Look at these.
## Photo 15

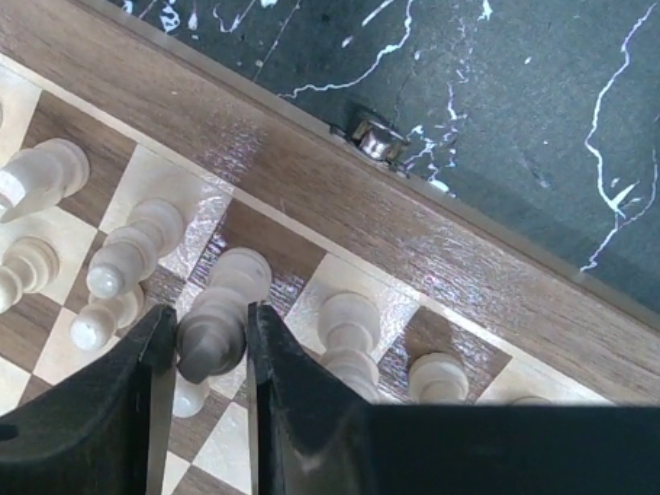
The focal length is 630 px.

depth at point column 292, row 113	17.8 cm
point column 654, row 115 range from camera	18.7 cm
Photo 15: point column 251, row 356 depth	13.1 cm
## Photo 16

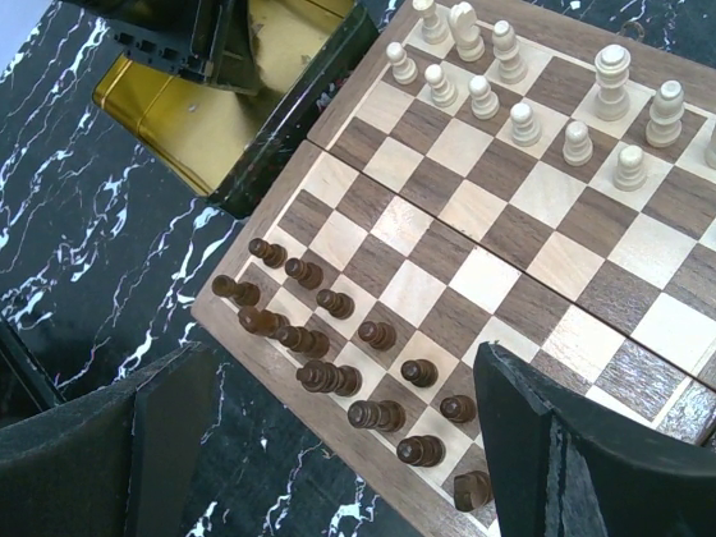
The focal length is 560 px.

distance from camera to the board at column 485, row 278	30.4 cm
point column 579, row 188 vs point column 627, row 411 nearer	point column 627, row 411
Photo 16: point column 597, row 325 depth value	27.4 cm
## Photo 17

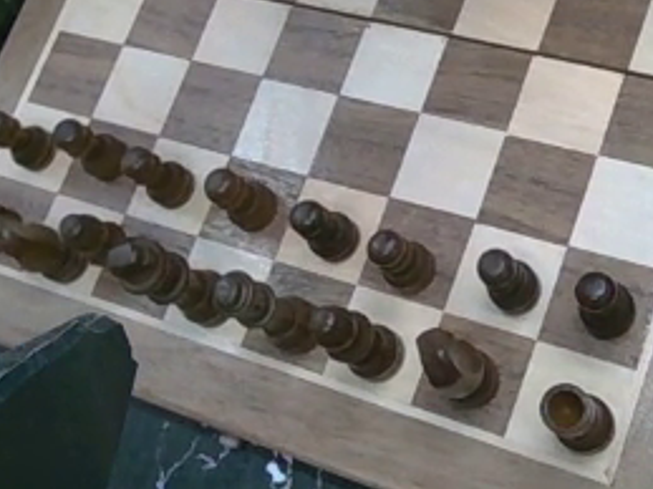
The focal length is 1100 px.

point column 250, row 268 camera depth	36.3 cm
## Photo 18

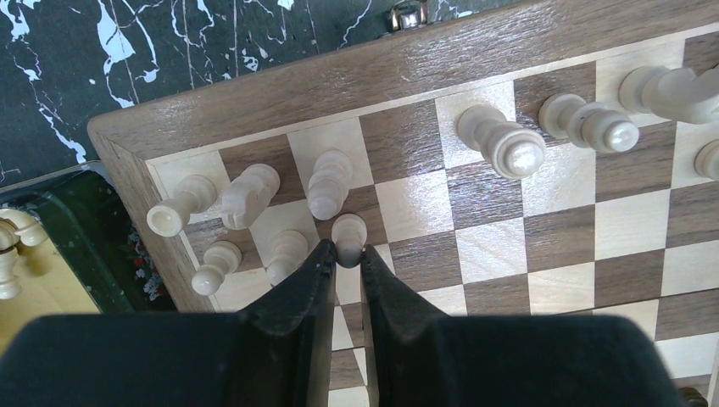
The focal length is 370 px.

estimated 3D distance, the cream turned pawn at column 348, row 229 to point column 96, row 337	12.8 cm
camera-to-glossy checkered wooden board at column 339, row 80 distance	14.2 cm
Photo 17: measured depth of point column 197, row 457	37.8 cm
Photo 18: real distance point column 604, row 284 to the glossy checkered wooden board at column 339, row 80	15.6 cm
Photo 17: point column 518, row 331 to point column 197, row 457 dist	12.3 cm
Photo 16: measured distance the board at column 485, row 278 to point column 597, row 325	6.3 cm
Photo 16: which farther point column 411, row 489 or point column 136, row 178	point column 136, row 178
